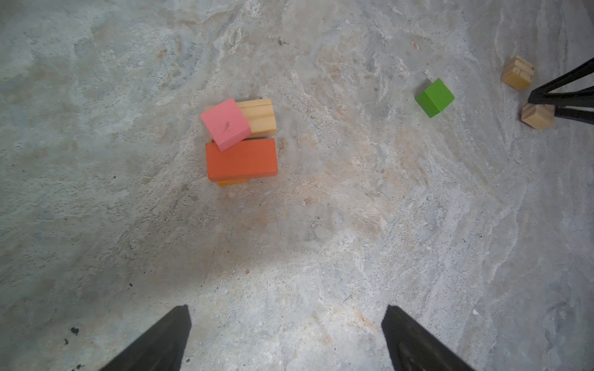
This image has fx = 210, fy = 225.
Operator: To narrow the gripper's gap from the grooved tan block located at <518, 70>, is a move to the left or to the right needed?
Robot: right
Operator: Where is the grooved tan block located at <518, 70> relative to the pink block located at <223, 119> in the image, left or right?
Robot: right
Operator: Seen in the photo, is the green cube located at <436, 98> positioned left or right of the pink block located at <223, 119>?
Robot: right
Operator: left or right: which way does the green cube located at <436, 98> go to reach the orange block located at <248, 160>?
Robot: left
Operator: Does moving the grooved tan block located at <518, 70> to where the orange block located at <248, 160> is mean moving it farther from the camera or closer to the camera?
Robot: closer
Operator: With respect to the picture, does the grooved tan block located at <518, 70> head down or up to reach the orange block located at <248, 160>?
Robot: down
